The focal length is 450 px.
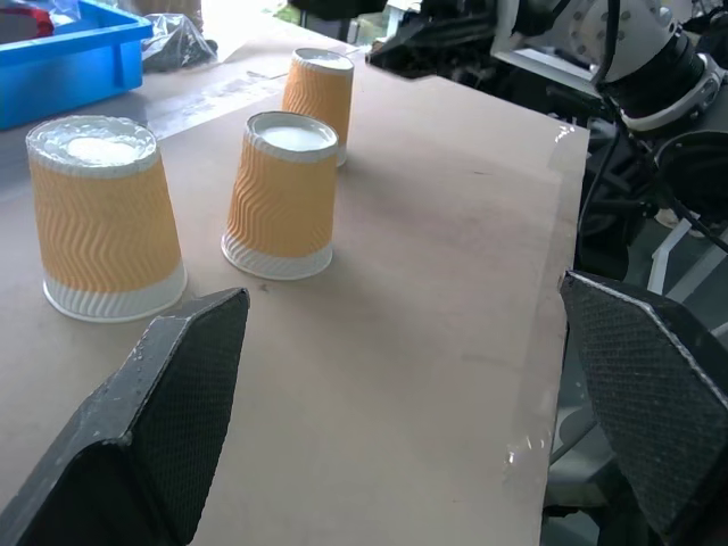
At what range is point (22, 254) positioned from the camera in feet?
0.811

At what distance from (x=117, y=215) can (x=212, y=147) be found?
20.3cm

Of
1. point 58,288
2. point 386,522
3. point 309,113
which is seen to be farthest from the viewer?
point 309,113

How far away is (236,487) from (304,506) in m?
0.029

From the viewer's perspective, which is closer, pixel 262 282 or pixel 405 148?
pixel 262 282

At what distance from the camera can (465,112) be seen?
61.6 centimetres

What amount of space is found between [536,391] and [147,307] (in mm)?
221

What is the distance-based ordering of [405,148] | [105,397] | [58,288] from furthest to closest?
[405,148], [58,288], [105,397]

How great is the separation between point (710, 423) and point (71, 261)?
247 millimetres

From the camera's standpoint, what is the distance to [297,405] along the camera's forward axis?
21.7 centimetres

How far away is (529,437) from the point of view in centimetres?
23.3

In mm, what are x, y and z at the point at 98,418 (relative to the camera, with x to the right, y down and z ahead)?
(-35, 19, 58)

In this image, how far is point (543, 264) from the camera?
362 mm

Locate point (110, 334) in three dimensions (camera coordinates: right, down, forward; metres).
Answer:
(-0.126, 0.030, 0.222)

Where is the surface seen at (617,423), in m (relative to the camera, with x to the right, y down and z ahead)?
(0.045, 0.026, 0.079)

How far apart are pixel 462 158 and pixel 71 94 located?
375 millimetres

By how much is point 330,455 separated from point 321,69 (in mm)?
290

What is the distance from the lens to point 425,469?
206 mm

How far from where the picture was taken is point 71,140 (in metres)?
0.205

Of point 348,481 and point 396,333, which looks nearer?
point 348,481

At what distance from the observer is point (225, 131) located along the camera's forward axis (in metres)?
0.424

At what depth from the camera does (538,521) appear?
7.84 inches

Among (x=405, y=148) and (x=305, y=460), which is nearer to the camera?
(x=305, y=460)
